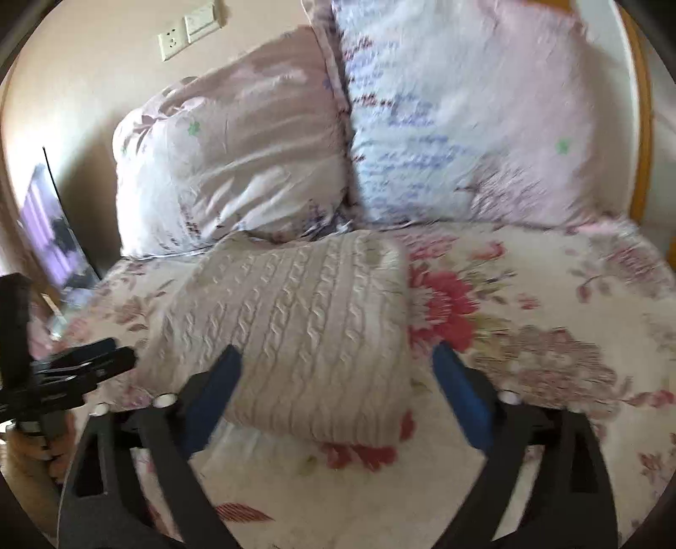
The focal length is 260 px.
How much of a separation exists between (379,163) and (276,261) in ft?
0.617

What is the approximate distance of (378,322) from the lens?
0.540 ft

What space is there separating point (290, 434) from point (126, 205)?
533 mm

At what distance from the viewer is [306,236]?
1.198 ft

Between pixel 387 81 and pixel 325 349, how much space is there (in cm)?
31.6

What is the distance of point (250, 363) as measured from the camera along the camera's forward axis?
169 mm

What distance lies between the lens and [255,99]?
0.934 feet

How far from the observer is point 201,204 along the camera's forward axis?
346mm

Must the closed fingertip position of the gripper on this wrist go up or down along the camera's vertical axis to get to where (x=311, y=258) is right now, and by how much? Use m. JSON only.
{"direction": "up", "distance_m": 0.052}

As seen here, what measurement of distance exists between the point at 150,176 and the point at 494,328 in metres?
0.519

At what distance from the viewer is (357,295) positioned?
0.622 ft

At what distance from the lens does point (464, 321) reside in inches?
8.21

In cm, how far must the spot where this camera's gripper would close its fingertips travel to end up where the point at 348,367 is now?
2.9

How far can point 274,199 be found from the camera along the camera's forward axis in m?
0.335

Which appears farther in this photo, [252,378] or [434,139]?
[434,139]

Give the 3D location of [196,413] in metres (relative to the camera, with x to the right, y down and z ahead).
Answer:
(-0.046, 0.045, 0.067)

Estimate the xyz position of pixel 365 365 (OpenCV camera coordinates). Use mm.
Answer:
(17, 54, 147)

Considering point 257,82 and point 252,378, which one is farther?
point 257,82

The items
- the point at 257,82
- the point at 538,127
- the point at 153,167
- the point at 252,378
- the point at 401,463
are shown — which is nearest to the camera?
the point at 401,463

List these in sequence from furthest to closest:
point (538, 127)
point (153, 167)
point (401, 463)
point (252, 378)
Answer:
point (153, 167)
point (538, 127)
point (252, 378)
point (401, 463)

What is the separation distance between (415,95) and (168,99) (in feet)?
1.216

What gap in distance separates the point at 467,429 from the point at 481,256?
0.817 feet

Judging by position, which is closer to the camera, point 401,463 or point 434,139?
point 401,463

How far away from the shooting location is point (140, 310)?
0.321 m

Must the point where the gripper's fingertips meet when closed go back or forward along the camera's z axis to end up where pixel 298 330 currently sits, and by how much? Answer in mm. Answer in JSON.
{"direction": "forward", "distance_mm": 51}

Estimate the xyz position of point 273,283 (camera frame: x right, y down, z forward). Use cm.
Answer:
(-5.5, 0.7, 22.0)

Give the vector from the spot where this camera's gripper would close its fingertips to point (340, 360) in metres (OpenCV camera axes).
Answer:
(0.001, 0.017, 0.028)
